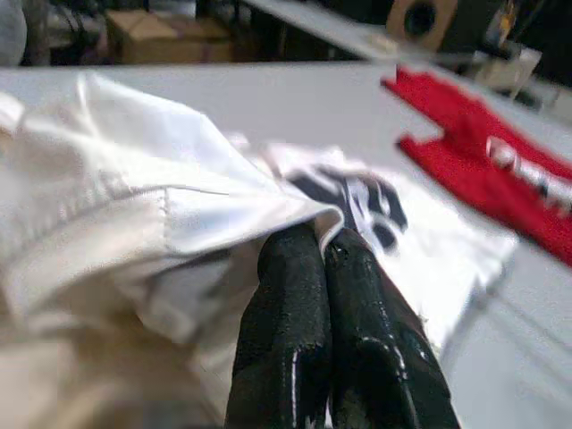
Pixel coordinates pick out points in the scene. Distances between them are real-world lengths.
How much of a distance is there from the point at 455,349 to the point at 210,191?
0.789 feet

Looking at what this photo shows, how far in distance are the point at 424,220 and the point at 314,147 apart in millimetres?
162

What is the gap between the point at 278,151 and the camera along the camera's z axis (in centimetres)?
35.5

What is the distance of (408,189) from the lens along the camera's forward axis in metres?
0.39

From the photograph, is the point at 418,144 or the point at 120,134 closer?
the point at 120,134

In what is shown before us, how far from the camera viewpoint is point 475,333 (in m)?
0.28

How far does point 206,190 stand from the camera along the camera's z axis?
3.65 inches

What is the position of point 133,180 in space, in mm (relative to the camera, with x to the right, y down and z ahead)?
(-39, -9, 92)

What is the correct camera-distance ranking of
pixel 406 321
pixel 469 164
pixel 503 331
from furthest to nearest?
pixel 469 164
pixel 503 331
pixel 406 321

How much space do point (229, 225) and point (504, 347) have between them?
0.27 meters

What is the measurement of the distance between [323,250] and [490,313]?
279 mm

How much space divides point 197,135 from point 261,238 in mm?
46

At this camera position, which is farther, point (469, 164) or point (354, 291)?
point (469, 164)

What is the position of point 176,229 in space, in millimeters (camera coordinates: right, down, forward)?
(-27, 4, 88)

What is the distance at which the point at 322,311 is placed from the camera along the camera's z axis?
0.06 m

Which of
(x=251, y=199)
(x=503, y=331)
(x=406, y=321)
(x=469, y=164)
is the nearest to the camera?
(x=406, y=321)

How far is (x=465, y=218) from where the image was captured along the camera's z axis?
405mm

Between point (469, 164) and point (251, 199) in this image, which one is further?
point (469, 164)

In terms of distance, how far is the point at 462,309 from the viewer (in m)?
0.29

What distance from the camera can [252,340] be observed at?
6.1 cm

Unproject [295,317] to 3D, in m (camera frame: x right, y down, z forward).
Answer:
(0.001, 0.017, 0.060)

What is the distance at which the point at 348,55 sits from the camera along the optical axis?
3.013 ft

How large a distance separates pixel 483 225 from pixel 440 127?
0.27 meters
